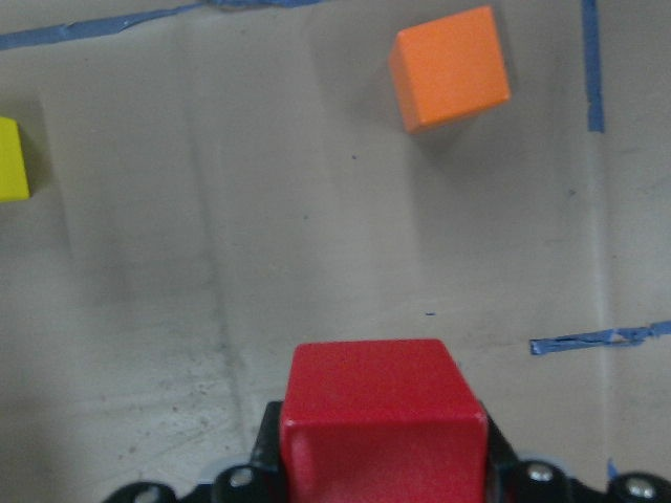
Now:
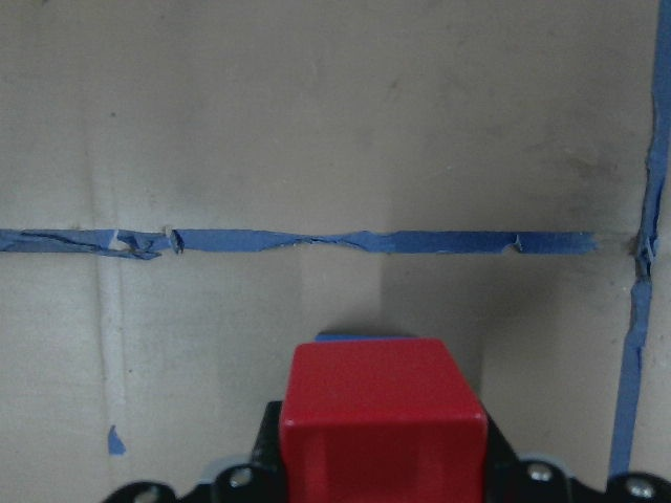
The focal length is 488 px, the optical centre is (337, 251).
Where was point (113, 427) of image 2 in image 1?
[609, 460]
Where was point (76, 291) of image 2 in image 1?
[586, 373]
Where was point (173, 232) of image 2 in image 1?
[650, 325]
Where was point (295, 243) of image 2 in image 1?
out of view
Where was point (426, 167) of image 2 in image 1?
out of view
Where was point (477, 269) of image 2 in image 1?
out of view
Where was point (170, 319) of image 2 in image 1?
[648, 382]
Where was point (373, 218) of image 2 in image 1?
out of view
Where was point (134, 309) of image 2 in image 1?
[625, 379]
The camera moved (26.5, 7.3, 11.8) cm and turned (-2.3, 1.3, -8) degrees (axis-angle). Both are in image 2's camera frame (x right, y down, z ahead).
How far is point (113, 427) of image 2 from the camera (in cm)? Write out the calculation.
Same point in image 1: (609, 460)
Lens distortion: small
With the camera's turn undone = (609, 460) rotated by (2.3, -1.3, 8) degrees = (561, 469)
Disparity in x = 561 - 113 = 448 px
Pixels from centre = 561 - 337 = 224 px
Depth = (focal length * move right - pixels from centre * move ahead) / disparity = (488 * 26.5 - 224 * 11.8) / 448 = (12932 - 2643.2) / 448 = 10288.8 / 448 = 23.0 cm
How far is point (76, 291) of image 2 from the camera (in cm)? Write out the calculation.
Same point in image 1: (586, 373)
Lens distortion: small
With the camera's turn undone = (586, 373) rotated by (2.3, -1.3, 8) degrees = (552, 383)
Disparity in x = 552 - 76 = 476 px
Pixels from centre = 552 - 337 = 215 px
Depth = (focal length * move right - pixels from centre * move ahead) / disparity = (488 * 26.5 - 215 * 11.8) / 476 = (12932 - 2537) / 476 = 10395 / 476 = 21.8 cm
